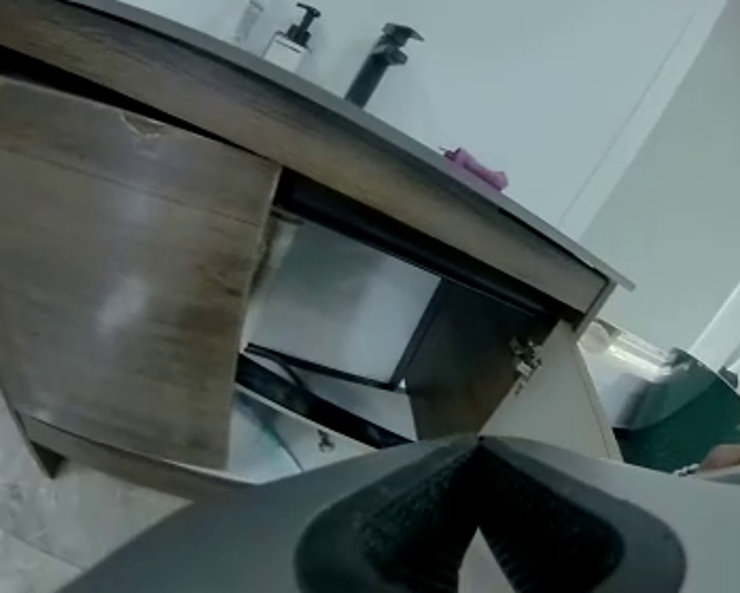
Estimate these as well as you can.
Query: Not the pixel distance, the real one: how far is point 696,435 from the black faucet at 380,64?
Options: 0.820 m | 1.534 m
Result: 1.534 m
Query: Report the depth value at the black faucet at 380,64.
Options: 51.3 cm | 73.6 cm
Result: 51.3 cm
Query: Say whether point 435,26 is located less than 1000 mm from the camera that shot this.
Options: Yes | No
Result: Yes
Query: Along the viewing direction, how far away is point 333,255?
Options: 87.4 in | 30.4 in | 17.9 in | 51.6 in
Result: 30.4 in
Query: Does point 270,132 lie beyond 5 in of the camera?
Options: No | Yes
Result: Yes
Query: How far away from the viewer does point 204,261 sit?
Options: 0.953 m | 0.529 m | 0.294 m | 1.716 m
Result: 0.294 m
